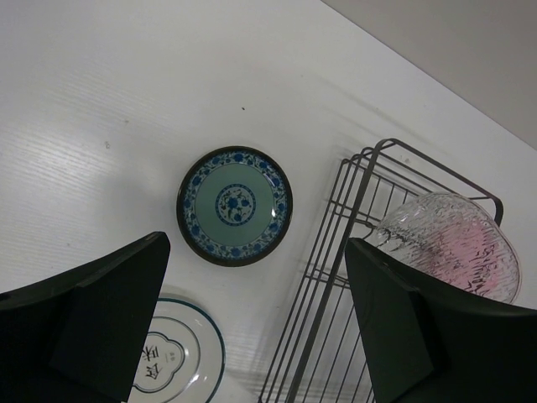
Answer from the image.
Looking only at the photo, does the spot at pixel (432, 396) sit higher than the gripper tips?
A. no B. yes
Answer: A.
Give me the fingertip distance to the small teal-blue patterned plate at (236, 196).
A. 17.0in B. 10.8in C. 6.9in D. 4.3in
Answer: B.
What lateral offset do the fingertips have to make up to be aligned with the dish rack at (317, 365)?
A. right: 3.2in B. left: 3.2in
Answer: A.
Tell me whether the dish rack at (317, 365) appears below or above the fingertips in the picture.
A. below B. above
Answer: A.
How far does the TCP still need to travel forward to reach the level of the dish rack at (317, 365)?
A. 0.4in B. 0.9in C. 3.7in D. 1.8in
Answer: D.
